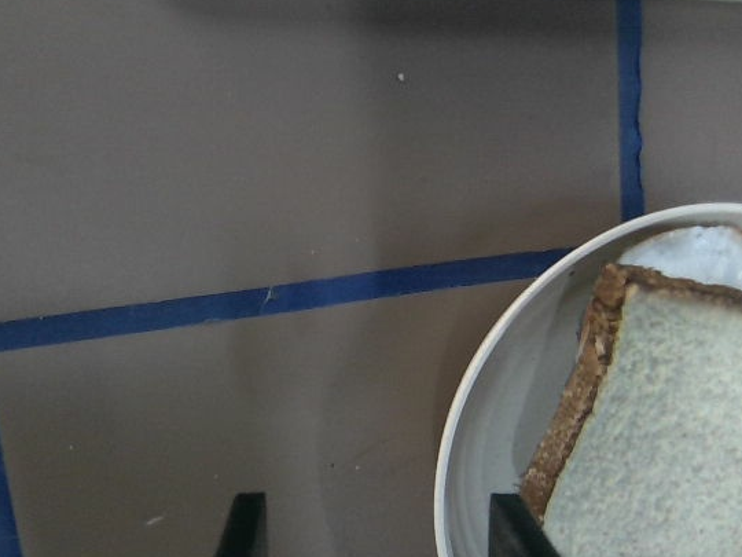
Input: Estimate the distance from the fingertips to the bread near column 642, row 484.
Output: About 11 centimetres.
